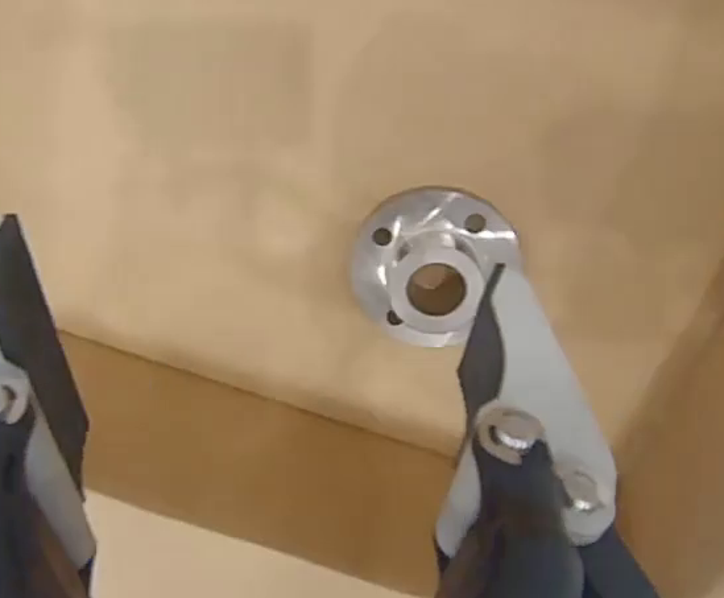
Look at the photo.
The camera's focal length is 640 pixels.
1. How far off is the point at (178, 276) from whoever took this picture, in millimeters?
About 229 millimeters from the camera.
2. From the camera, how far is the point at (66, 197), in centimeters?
Somewhere near 21.6 centimeters.
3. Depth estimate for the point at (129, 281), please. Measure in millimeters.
The point at (129, 281) sits about 230 millimeters away.
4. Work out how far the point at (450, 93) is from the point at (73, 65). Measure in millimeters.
125 millimeters
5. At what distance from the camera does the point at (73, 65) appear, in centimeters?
Maybe 19.6 centimeters.
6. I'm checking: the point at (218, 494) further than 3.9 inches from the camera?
Yes
